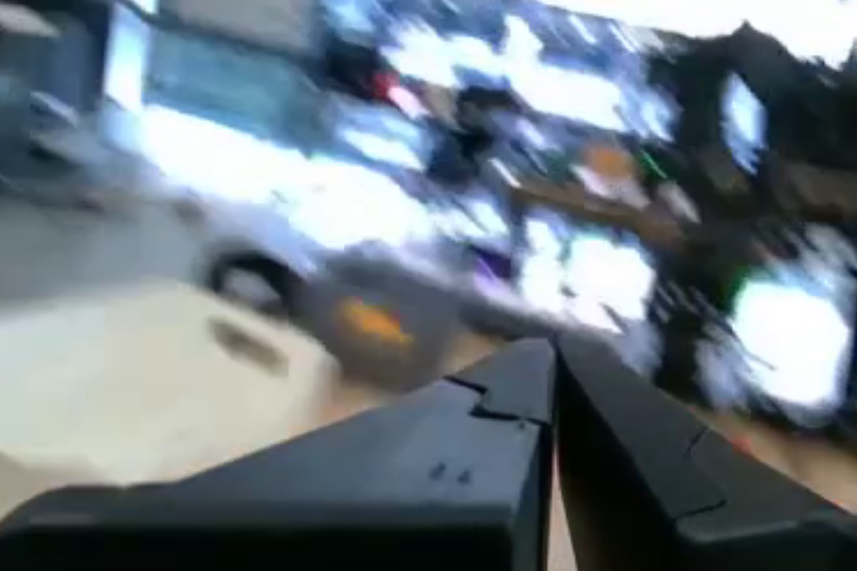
Say whether the arm needs to shift left or right to align with the white bin near 112,389.
To center on the white bin near 112,389, the arm must translate left.
Where does the white bin near 112,389 lie vertically with respect to the gripper's line of approach, according to the wrist camera?
In the gripper's frame, the white bin near 112,389 sits relative to its pointing line, up or down, at 19.1 centimeters down.
The white bin near 112,389: still ahead of the fingertips after they advance 50 centimeters in the direction they face? Answer yes or no.
no
